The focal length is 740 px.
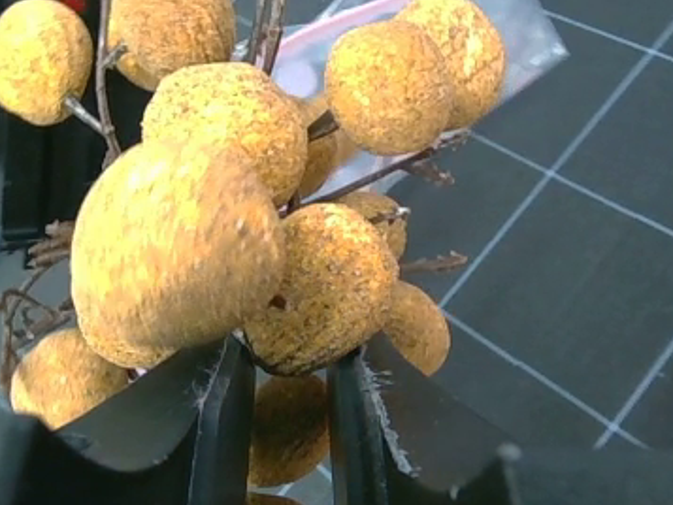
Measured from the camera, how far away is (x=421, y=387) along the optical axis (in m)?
0.095

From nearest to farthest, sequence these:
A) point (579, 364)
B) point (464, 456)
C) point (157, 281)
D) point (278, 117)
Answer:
point (464, 456) < point (157, 281) < point (278, 117) < point (579, 364)

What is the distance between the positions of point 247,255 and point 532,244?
0.354 meters

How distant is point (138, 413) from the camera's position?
83mm

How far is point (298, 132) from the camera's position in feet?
0.367

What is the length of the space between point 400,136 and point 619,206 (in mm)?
336

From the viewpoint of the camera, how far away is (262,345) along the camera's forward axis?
0.106 meters

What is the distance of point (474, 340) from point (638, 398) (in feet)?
0.280

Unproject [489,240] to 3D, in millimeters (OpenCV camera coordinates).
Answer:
(88, -7, 432)

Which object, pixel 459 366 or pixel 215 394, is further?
pixel 459 366

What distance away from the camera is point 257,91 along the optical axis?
110 millimetres

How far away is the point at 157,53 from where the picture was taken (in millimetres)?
125

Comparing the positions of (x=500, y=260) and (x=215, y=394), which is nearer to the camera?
(x=215, y=394)

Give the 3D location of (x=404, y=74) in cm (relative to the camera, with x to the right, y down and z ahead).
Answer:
(1.0, -2.8, 11.5)

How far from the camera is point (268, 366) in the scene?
10.8cm

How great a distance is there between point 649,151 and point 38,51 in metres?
0.374

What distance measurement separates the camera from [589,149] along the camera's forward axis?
1.450ft

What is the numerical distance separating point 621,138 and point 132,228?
40.5cm

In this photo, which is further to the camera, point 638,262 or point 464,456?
point 638,262

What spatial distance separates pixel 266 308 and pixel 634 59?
0.431 m

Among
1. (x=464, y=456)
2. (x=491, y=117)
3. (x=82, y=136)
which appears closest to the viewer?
(x=464, y=456)

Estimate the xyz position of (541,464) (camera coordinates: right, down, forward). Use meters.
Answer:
(0.009, 0.009, 0.034)

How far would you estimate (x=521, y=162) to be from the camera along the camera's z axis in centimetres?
45.1
